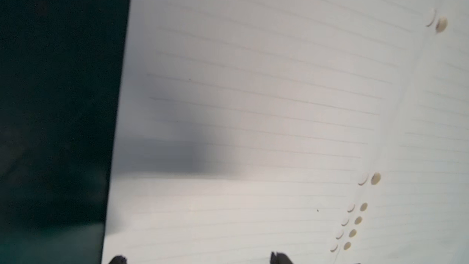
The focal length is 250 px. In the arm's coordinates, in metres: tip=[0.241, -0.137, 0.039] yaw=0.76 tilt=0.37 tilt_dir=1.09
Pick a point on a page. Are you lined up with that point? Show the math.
Page: pixel (274, 65)
Spot straight below the gripper: (181, 202)
Error right in the picture ≈ 0.044 m
Error up in the picture ≈ 0.058 m
Picture right, in the arm's axes = (cos(yaw), sin(yaw)) = (cos(0.76), sin(0.76)) = (0.725, 0.689)
Picture up, in the arm's axes = (-sin(yaw), cos(yaw)) = (-0.689, 0.725)
Move = error right × picture right + error up × picture up = 0.044 × (0.725, 0.689) + 0.058 × (-0.689, 0.725) = (-0.008, 0.072) m
Target = tip + move = (0.241, -0.137) + (-0.008, 0.072) = (0.233, -0.065) m
Length of the move = √((-0.008)² + 0.072²) = 0.072 m
Lined up (within 0.02 m)? 0.072 ≥ 0.02, so no
